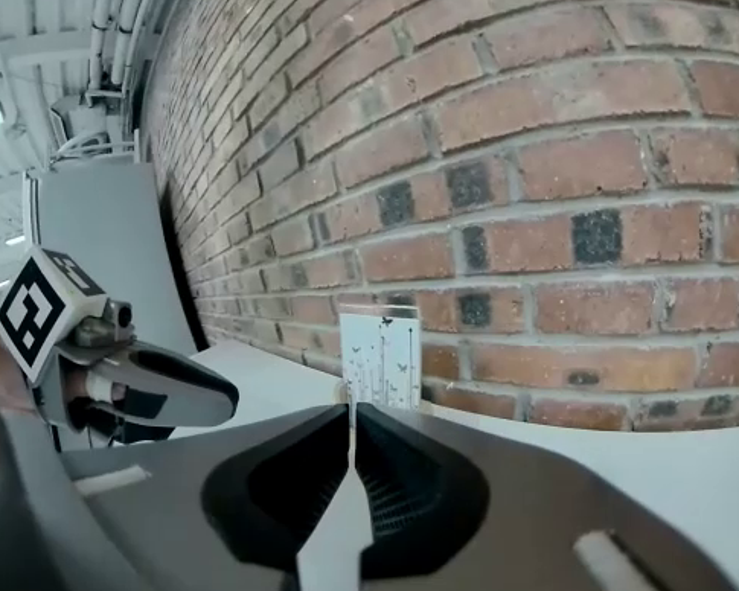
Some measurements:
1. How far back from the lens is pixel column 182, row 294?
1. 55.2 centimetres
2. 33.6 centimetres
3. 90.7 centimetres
3
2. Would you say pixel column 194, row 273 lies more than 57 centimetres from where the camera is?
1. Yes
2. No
1
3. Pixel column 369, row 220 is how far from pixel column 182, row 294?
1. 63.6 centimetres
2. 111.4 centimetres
2
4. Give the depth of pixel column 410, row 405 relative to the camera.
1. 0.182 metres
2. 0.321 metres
1
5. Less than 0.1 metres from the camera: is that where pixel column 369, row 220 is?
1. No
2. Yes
1
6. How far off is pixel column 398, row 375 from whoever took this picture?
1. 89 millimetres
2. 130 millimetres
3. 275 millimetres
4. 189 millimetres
4
